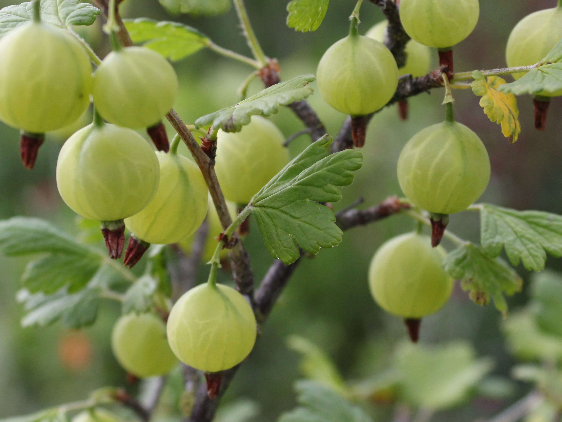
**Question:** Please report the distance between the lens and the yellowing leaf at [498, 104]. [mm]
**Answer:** That's 137 millimetres.

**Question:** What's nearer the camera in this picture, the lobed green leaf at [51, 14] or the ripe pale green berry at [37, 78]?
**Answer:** Closer: the ripe pale green berry

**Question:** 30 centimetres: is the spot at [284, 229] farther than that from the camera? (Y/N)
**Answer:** N

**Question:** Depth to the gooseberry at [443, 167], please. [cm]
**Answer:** Depth: 14.2 centimetres.

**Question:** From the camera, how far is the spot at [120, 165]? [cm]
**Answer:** I'd estimate 12.9 centimetres.

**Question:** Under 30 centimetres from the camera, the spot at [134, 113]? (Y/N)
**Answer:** Y

